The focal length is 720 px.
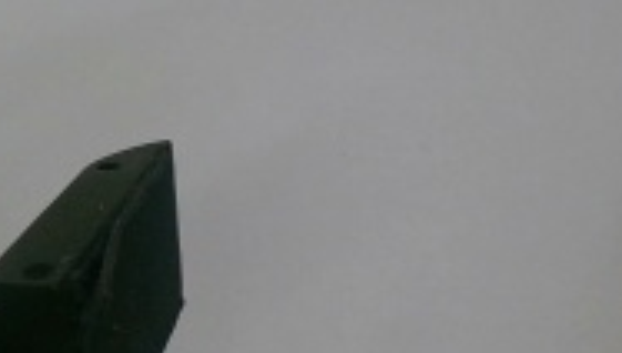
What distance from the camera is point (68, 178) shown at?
0.736 ft

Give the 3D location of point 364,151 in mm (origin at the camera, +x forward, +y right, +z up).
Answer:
(249, 19, 9)

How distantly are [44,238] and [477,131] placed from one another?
207 millimetres

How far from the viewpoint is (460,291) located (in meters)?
0.228

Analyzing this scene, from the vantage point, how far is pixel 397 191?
0.798 feet

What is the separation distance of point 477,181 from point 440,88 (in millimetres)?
41

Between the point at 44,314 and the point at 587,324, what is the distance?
200mm

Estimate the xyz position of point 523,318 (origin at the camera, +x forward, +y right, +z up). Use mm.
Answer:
(227, 68, -45)

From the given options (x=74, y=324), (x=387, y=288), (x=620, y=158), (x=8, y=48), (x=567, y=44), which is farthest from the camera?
(x=567, y=44)

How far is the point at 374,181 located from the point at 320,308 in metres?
0.050

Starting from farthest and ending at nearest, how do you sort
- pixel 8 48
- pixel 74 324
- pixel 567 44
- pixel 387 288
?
pixel 567 44 → pixel 8 48 → pixel 387 288 → pixel 74 324

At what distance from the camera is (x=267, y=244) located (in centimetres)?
22.5

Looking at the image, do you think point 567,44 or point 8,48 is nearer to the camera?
point 8,48

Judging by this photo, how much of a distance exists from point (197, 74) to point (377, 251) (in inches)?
3.46

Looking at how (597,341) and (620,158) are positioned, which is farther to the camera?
(620,158)

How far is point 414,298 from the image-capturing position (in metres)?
0.224

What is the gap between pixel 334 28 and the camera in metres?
0.276

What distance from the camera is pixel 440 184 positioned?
248 millimetres

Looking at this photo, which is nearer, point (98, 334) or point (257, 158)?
point (98, 334)

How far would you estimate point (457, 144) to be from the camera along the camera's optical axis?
258 mm

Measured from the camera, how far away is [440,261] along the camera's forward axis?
9.14 inches

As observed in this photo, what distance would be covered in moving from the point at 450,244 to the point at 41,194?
0.130m

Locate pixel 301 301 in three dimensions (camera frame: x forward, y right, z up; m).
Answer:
(0.217, -0.003, -0.038)
